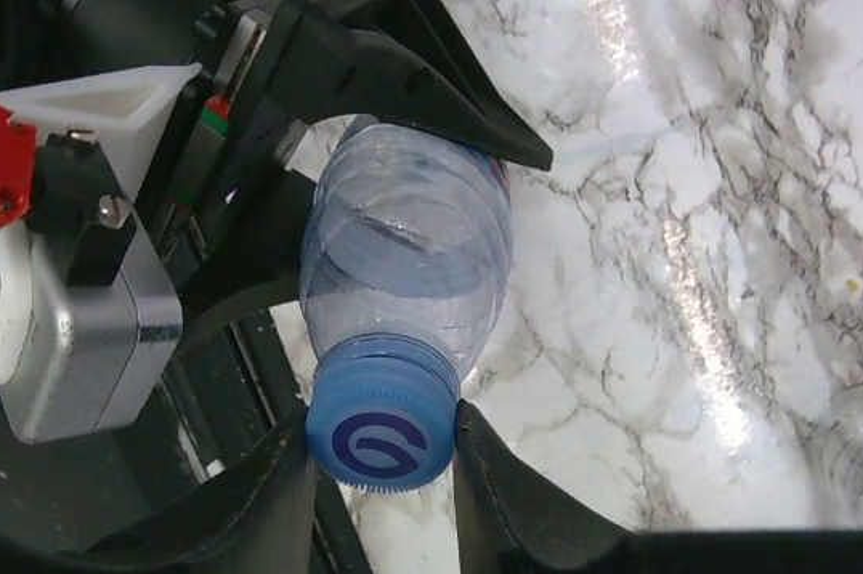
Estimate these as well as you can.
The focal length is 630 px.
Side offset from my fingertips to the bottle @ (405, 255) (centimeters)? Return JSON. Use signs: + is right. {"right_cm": 0.5}
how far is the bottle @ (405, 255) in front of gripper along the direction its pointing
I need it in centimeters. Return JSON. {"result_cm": 3.6}
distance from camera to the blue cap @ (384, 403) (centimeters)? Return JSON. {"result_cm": 12.6}
